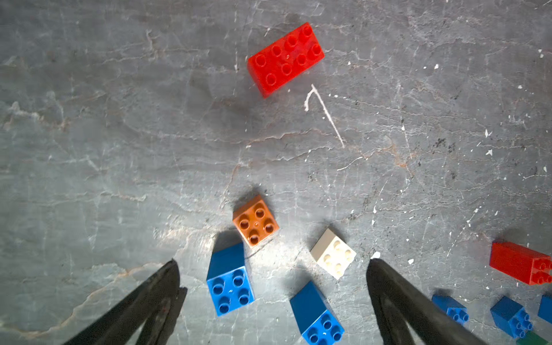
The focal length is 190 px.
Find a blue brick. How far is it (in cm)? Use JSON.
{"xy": [320, 329], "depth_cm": 17.4}
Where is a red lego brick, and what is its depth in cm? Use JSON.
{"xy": [296, 52], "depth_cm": 17.0}
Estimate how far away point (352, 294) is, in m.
0.225
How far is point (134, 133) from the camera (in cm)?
16.5
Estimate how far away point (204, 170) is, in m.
0.180
